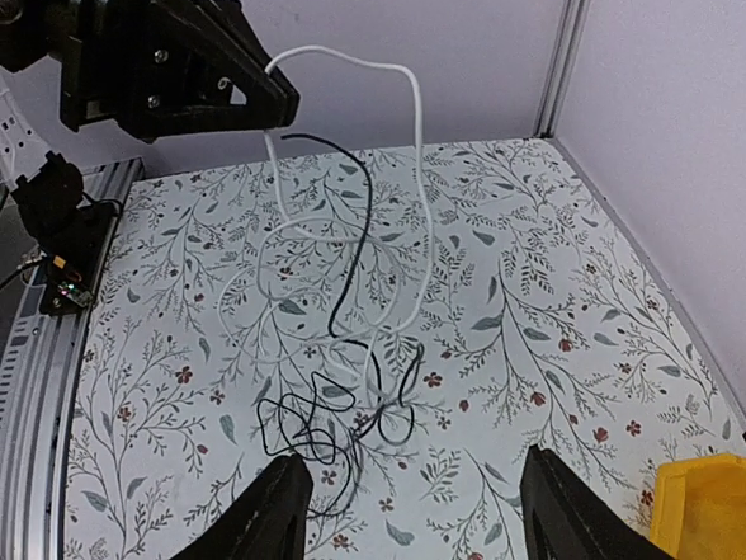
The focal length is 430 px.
Query: Suppose a robot must pull the floral cloth at pixel (551,337), not push it, so it ends up further off-centre in the image. Which side of the floral cloth at pixel (551,337) should the gripper hold, right or left?
Result: Right.
Query: Would panning the wrist camera slightly right bring the yellow bin at pixel (726,506) nearer the image centre?
Result: Yes.
Query: Which side edge of the image, right or left, would the floral cloth at pixel (551,337) reach if pushed sideways along the longest route out?
Result: Left.
Query: Which border of the image, right or left, is nearer to the yellow bin at pixel (726,506)?
Result: Right.
